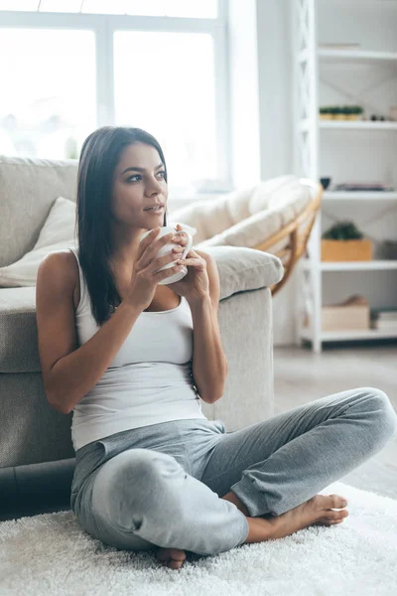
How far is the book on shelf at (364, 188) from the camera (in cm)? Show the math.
Edge pixels: (333, 187), (392, 187)
True size ≈ 32.4 cm
Size in the image = 392 - 333 = 59 px
Focal length ≈ 770 px
Distance from the camera = focal length × true size / size in the image = 770 × 32.4 / 59 = 422.8 cm
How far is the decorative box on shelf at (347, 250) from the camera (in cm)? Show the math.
Edge pixels: (320, 250), (373, 250)
True size ≈ 29.0 cm
Size in the image = 373 - 320 = 53 px
Distance from the camera = focal length × true size / size in the image = 770 × 29.0 / 53 = 421.3 cm
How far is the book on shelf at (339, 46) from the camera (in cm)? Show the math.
Edge pixels: (318, 45), (360, 45)
True size ≈ 23.1 cm
Size in the image = 360 - 318 = 42 px
Distance from the camera = focal length × true size / size in the image = 770 × 23.1 / 42 = 423.5 cm
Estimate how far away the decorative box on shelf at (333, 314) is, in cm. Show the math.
Edge pixels: (304, 317), (370, 313)
True size ≈ 36.8 cm
Size in the image = √((370 - 304)² + (317 - 313)²) = 66 px
Distance from the camera = focal length × true size / size in the image = 770 × 36.8 / 66 = 429.3 cm
